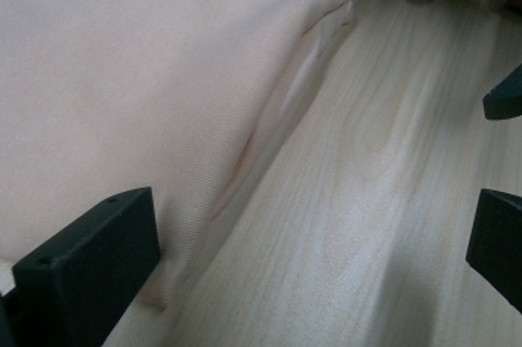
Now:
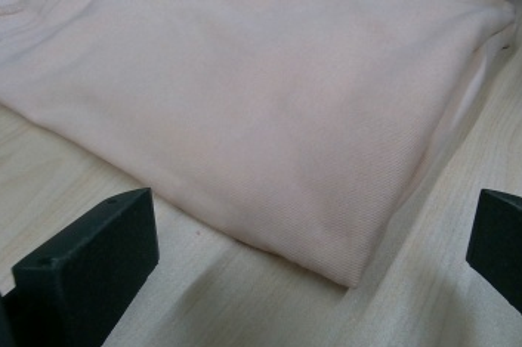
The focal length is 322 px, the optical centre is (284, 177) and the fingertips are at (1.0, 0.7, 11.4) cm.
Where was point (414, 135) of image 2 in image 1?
[230, 131]
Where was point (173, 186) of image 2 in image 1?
out of view
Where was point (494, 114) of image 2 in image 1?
[332, 94]
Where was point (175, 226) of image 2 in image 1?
out of view
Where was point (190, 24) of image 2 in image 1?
out of view
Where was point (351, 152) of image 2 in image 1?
[163, 157]
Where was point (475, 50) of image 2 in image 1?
[306, 31]
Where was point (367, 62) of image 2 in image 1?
[190, 41]
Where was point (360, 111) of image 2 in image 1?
[175, 104]
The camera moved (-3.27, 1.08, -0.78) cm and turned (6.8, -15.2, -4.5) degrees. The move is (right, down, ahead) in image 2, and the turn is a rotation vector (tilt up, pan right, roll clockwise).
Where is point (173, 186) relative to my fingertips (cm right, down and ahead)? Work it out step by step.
In image 1: out of view, so can't triangulate
Estimated depth ~ 12.7 cm
Right of the camera = (x - centre x) * depth / focal length = (173 - 284) * 12.7 / 322 = -4.4 cm
Down from the camera = (y - centre y) * depth / focal length = (186 - 177) * 12.7 / 322 = 0.4 cm
Offset = (right, down, depth) - fingertips = (-4.4, 0.4, 12.7) - (1.0, 0.7, 11.4) = (-5.4, -0.3, 1.3) cm
Between the fingers? no
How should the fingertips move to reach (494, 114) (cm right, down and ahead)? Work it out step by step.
In image 1: (332, 94)
Lens distortion: small
Corrected for the turn = (332, 94) rotated by (-6.8, 15.2, 4.5) degrees = (428, 137)
Parallax in x = 428 - 494 = -66 px
Pixels from centre = 428 - 284 = 144 px
Depth = (focal length * move right - pixels from centre * move ahead) / parallax = (322 * (-3.27) - 144 * (-0.78)) / (-66) = (-1052.94 - (-112.32)) / (-66) = -940.62 / (-66) = 14.3 cm
Right of the camera = (x - centre x) * depth / focal length = (494 - 284) * 14.3 / 322 = 9.3 cm
Down from the camera = (y - centre y) * depth / focal length = (114 - 177) * 14.3 / 322 = -2.8 cm
Offset = (right, down, depth) - fingertips = (9.3, -2.8, 14.3) - (1.0, 0.7, 11.4) = (8.3, -3.5, 2.9) cm
Between the fingers? no
